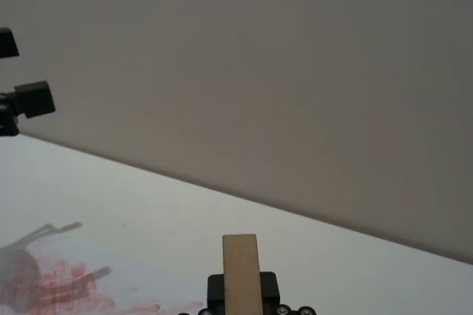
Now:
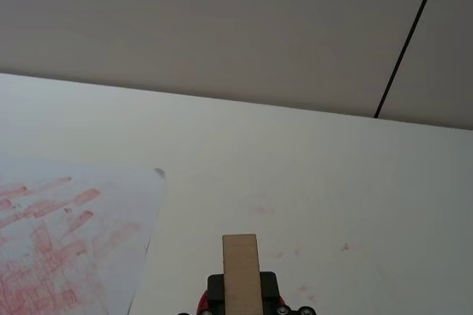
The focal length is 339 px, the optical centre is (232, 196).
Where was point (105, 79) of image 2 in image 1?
[240, 192]
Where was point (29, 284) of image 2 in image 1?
out of view
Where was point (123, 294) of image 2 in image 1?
out of view
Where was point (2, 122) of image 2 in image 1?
[144, 225]
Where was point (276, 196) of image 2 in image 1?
out of view
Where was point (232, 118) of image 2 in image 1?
[370, 265]
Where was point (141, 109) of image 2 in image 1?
[274, 234]
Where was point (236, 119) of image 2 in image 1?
[375, 266]
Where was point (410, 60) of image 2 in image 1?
out of view
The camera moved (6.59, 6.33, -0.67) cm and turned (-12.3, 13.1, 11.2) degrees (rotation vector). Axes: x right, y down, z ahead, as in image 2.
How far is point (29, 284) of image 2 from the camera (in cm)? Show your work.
Match in image 1: out of view, so can't triangulate
Depth: about 24.1 cm
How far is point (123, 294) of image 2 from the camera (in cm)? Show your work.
Match in image 1: out of view, so can't triangulate
Depth: about 24.1 cm
